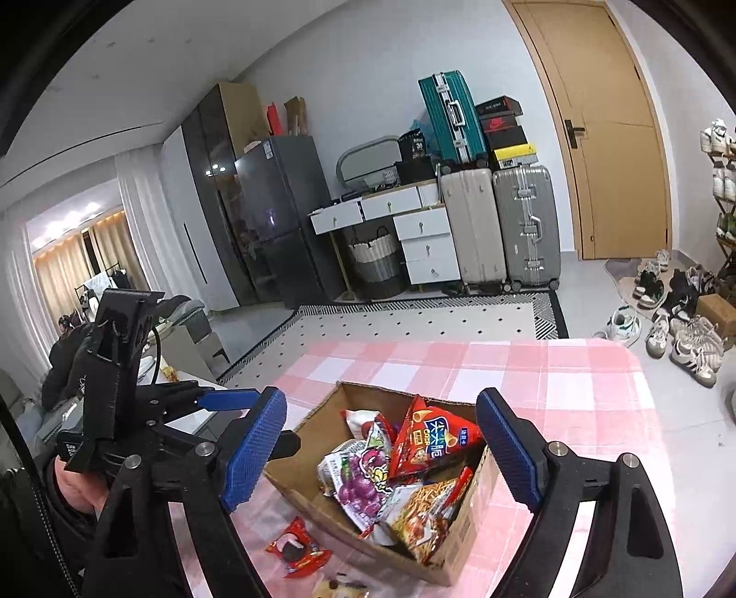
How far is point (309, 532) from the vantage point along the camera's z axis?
25.5cm

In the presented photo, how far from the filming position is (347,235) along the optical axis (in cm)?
224.7

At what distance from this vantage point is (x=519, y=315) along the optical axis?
5.099ft

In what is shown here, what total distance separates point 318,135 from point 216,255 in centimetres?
182.3

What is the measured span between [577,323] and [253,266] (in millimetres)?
2963

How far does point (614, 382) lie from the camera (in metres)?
0.31

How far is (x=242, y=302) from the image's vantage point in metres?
3.19

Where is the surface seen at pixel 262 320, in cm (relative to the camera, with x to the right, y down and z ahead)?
(-114.2, 1.6, 258.6)

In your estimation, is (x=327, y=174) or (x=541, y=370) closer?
(x=541, y=370)

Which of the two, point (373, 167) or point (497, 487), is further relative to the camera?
point (373, 167)

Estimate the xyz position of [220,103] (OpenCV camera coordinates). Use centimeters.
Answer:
(-165.3, -222.1, 192.6)

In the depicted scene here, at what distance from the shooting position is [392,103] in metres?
1.83

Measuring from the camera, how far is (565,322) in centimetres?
134.8

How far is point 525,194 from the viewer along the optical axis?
1.50m

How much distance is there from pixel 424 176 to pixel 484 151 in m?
0.45

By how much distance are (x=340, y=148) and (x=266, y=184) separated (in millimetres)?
732

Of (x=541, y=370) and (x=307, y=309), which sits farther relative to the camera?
(x=307, y=309)

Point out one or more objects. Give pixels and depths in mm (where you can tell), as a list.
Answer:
- person (64, 349)
- red chips bag (432, 441): 222 mm
- purple grape bag (359, 482): 224 mm
- red cookie pack (299, 547): 222 mm
- open cardboard box (478, 482): 175 mm
